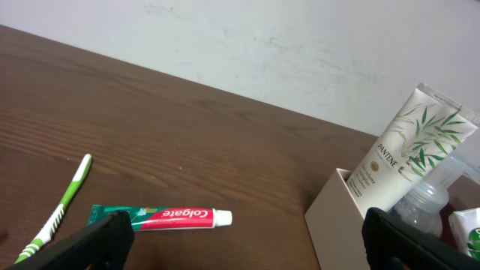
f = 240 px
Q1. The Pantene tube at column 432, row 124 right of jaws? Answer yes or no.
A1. Yes

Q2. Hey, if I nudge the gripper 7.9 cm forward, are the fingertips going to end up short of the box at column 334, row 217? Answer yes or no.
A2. Yes

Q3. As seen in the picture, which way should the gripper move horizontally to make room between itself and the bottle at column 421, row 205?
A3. left

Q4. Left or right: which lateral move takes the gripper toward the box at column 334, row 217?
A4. right

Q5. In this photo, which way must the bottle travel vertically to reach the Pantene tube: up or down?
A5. up

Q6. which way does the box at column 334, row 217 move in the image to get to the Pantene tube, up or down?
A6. up

